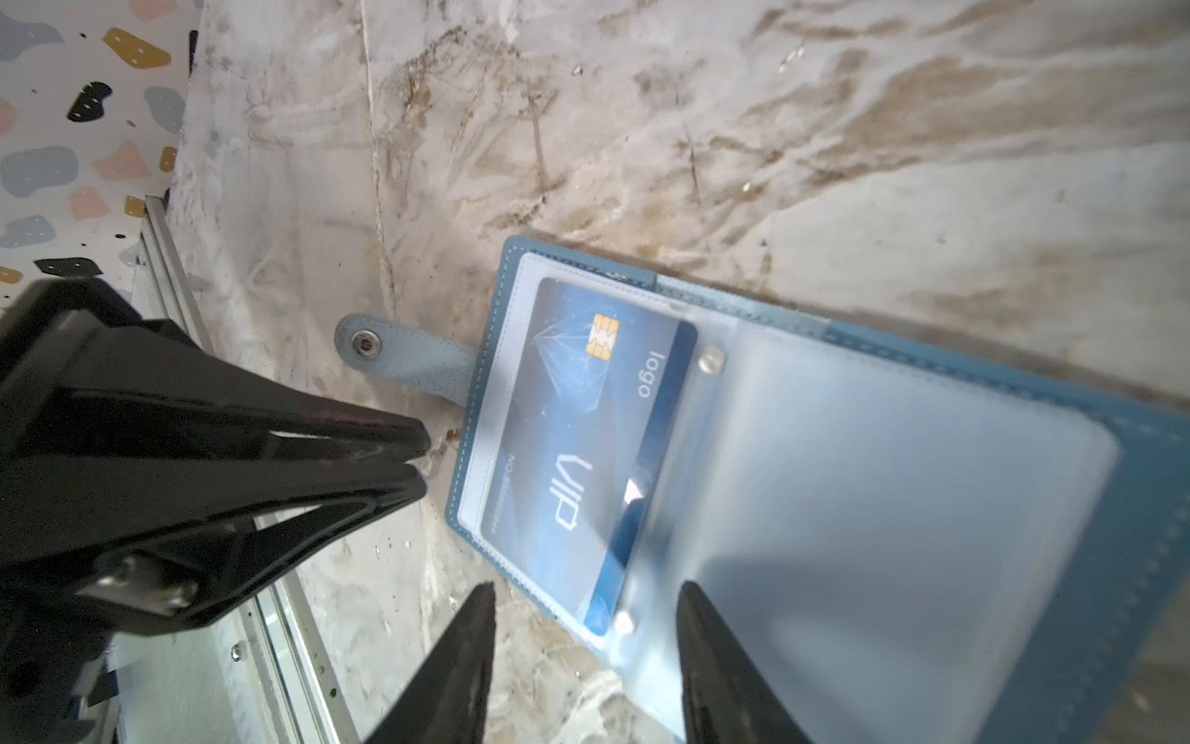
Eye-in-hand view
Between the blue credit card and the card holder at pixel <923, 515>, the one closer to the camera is the card holder.
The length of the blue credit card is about 8cm.
